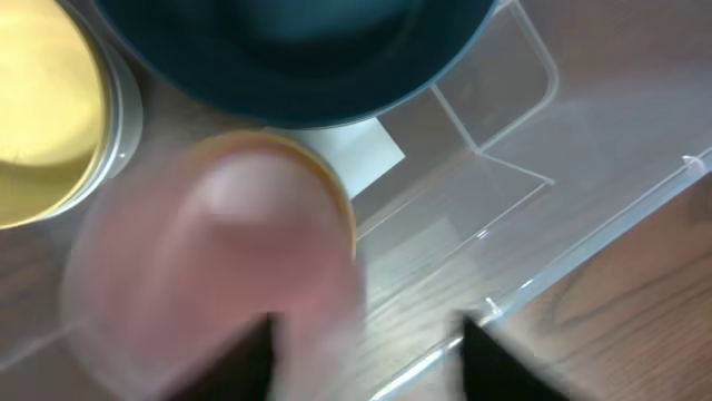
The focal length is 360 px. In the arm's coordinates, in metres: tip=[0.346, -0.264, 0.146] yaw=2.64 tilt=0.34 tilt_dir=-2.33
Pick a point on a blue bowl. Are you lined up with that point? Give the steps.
Blue bowl: at (297, 62)
Where the gripper would land: (337, 222)
Gap right in the image ~ -0.024 m
Gap up in the image ~ 0.095 m
Image right, in the arm's axes = (cos(yaw), sin(yaw)) = (cos(2.64), sin(2.64)) = (-0.877, 0.481)
Image up, in the arm's axes = (-sin(yaw), cos(yaw)) = (-0.481, -0.877)
Move = gap right * image right + gap up * image up = -0.024 * (-0.877, 0.481) + 0.095 * (-0.481, -0.877) = (-0.025, -0.095) m
New position = tip + move = (0.346, -0.264) + (-0.025, -0.095) = (0.321, -0.359) m
Distance to move = sqrt((-0.025)**2 + (-0.095)**2) = 0.098 m
Lined up (within 0.02 m)? 0.098 >= 0.02, so no
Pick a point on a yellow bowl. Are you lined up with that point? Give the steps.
Yellow bowl: at (52, 81)
Where the gripper would land: (337, 222)
Gap right in the image ~ -0.156 m
Gap up in the image ~ 0.084 m
Image right, in the arm's axes = (cos(yaw), sin(yaw)) = (cos(2.64), sin(2.64)) = (-0.877, 0.481)
Image up, in the arm's axes = (-sin(yaw), cos(yaw)) = (-0.481, -0.877)
Move = gap right * image right + gap up * image up = -0.156 * (-0.877, 0.481) + 0.084 * (-0.481, -0.877) = (0.096, -0.149) m
New position = tip + move = (0.346, -0.264) + (0.096, -0.149) = (0.442, -0.413) m
Distance to move = sqrt(0.096**2 + (-0.149)**2) = 0.177 m
Lined up (within 0.02 m)? 0.177 >= 0.02, so no
